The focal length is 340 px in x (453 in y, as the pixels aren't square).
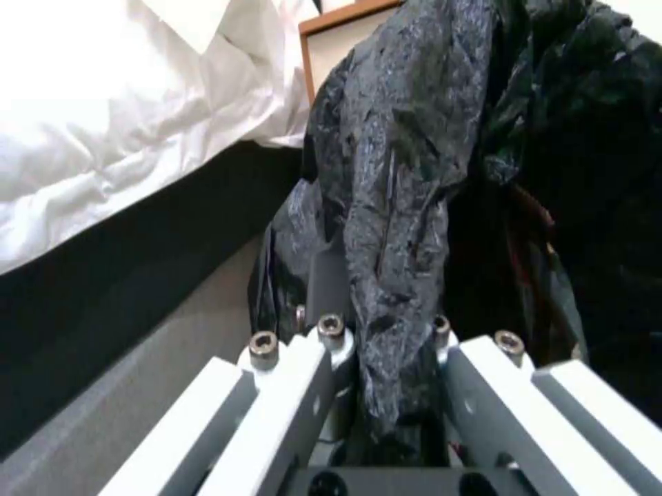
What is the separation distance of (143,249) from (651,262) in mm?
444

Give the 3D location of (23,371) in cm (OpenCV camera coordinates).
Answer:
(-26.2, 8.0, 28.6)

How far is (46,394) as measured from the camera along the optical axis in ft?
0.99

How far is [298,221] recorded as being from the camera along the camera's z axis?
15.0 centimetres

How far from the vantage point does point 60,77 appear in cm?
27.1

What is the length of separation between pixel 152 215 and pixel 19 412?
18.3cm

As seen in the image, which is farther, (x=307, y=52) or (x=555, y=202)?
(x=307, y=52)

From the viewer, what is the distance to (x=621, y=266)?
0.19 meters

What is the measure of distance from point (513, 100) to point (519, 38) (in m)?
0.02

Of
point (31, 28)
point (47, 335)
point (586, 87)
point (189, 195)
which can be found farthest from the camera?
point (189, 195)

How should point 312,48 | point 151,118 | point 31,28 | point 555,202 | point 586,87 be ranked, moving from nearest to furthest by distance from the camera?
point 586,87
point 555,202
point 31,28
point 151,118
point 312,48

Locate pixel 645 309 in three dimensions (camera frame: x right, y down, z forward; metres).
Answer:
(0.176, 0.026, 0.185)

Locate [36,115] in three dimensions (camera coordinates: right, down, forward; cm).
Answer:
(-22.6, -7.6, 25.8)

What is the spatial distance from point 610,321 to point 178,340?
446 mm

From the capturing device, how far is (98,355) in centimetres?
34.6

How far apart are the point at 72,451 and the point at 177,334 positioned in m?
0.15

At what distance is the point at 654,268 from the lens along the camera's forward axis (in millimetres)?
182

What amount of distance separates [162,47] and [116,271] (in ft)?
0.60

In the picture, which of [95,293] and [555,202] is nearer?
[555,202]

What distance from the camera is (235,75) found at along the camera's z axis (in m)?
0.43

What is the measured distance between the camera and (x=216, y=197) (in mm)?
498

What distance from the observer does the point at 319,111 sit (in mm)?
140

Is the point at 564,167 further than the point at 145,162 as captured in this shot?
No
